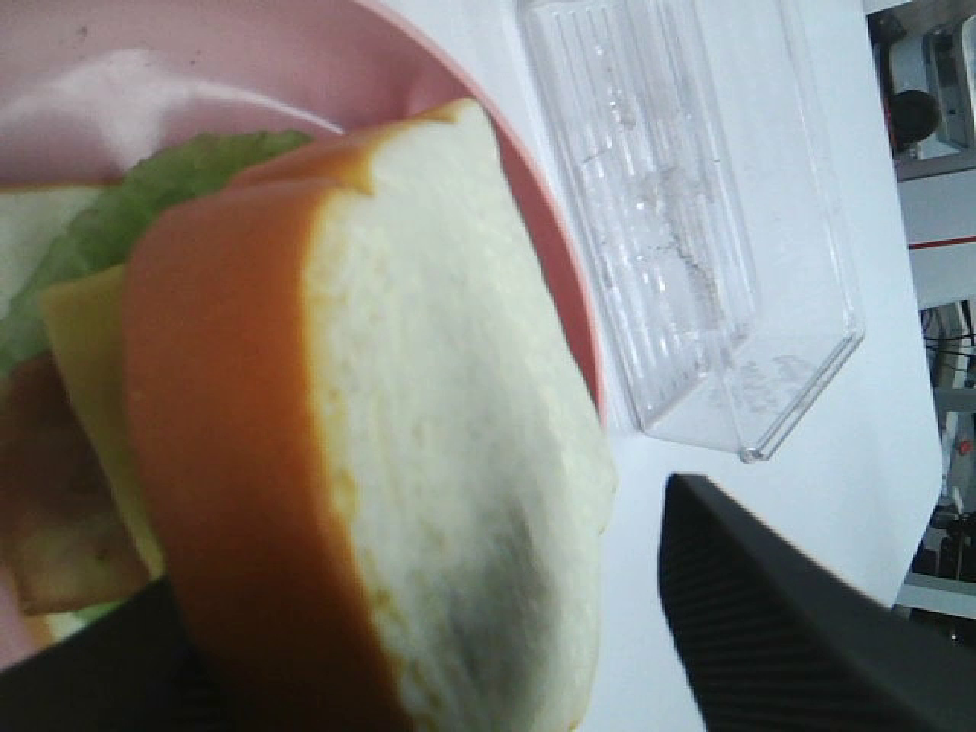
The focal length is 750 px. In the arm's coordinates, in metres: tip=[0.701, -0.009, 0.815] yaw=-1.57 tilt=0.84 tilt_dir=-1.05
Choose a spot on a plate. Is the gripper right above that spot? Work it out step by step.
Plate: pixel (110, 83)
Going straight down, the gripper lands at: (484, 530)
Error right in the image ≈ -0.030 m
Error up in the image ≈ 0.083 m
Image right, in the arm's axes = (cos(yaw), sin(yaw)) = (cos(-1.57), sin(-1.57)) = (0.001, -1.000)
Image up, in the arm's axes = (-sin(yaw), cos(yaw)) = (1.000, 0.001)
Move = error right × image right + error up × image up = -0.030 × (0.001, -1.000) + 0.083 × (1.000, 0.001) = (0.083, 0.030) m
Goal = tip + move = (0.701, -0.009) + (0.083, 0.030) = (0.784, 0.021) m
Distance to move = √(0.083² + 0.030²) = 0.088 m
Lined up (within 0.02 m)? 0.088 ≥ 0.02, so no
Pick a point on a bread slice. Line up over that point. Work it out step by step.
Bread slice: pixel (377, 468)
Going straight down, the gripper lands at: (484, 530)
Error right in the image ≈ -0.041 m
Error up in the image ≈ 0.017 m
Image right, in the arm's axes = (cos(yaw), sin(yaw)) = (cos(-1.57), sin(-1.57)) = (0.001, -1.000)
Image up, in the arm's axes = (-sin(yaw), cos(yaw)) = (1.000, 0.001)
Move = error right × image right + error up × image up = -0.041 × (0.001, -1.000) + 0.017 × (1.000, 0.001) = (0.017, 0.041) m
Goal = tip + move = (0.701, -0.009) + (0.017, 0.041) = (0.718, 0.032) m
Distance to move = √(0.017² + 0.041²) = 0.044 m
Lined up before the move (within 0.02 m)? 0.044 ≥ 0.02, so no
